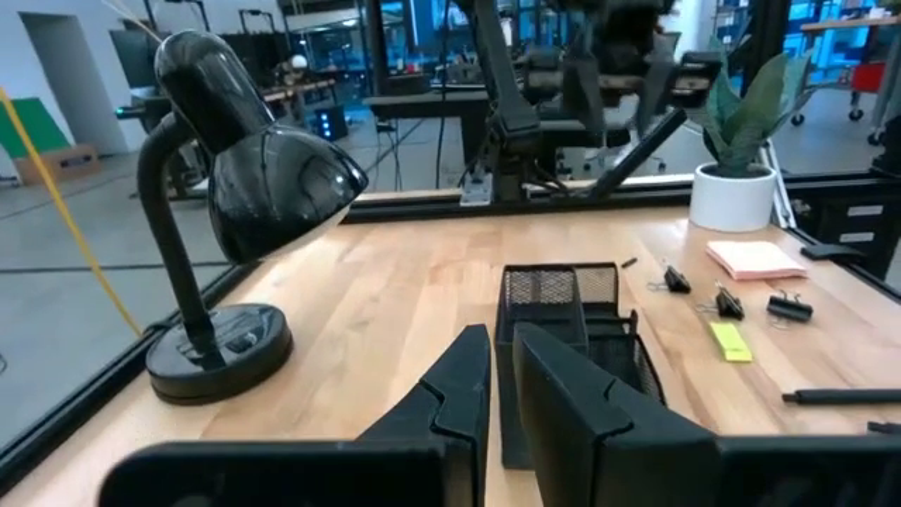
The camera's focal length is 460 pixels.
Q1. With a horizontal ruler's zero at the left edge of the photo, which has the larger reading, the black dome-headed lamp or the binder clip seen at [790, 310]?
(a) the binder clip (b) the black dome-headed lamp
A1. a

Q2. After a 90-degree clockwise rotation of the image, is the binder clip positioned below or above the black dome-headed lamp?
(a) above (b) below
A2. b

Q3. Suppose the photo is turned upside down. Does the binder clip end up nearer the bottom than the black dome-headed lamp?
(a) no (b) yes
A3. a

